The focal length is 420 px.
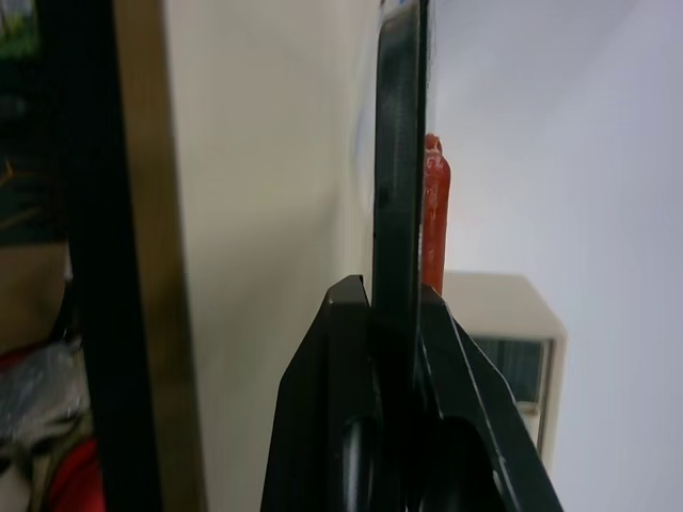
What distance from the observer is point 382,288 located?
6.3 centimetres

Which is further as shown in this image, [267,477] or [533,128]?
[533,128]

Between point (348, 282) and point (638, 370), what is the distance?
885 mm

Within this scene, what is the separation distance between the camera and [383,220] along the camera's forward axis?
6.2cm

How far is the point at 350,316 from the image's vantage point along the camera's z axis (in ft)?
0.242

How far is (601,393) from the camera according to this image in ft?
2.555

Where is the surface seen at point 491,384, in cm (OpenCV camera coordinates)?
(2.3, 1.9, 6.4)

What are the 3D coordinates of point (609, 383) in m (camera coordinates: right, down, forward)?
(0.499, 0.235, 0.773)

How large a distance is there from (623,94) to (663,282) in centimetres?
34.3

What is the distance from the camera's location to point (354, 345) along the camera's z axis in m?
0.066

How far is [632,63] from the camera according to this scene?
738mm

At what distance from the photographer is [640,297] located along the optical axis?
749 mm

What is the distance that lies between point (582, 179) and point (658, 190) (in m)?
0.127

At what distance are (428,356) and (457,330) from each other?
0.011 metres

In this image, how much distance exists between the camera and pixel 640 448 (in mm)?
767

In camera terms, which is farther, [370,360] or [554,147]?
[554,147]

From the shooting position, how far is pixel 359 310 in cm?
7.5

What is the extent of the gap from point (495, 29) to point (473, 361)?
2.882 ft

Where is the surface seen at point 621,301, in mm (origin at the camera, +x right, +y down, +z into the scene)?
(510, 80, 758)

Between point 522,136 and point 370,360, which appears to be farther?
point 522,136

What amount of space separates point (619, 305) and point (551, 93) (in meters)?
0.409
